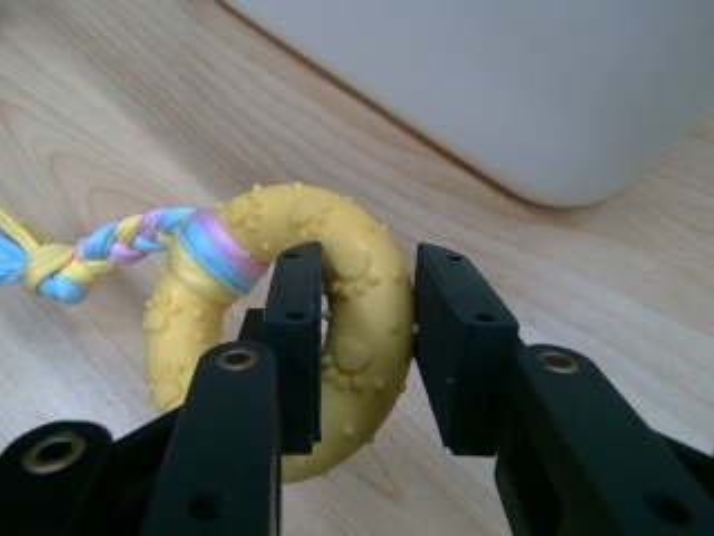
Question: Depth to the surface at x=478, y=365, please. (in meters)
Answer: 0.077 m

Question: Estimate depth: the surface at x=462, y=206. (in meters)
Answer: 0.204 m

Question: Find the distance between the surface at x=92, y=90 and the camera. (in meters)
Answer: 0.226 m

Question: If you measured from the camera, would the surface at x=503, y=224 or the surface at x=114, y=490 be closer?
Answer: the surface at x=114, y=490

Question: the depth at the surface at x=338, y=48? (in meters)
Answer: 0.197 m

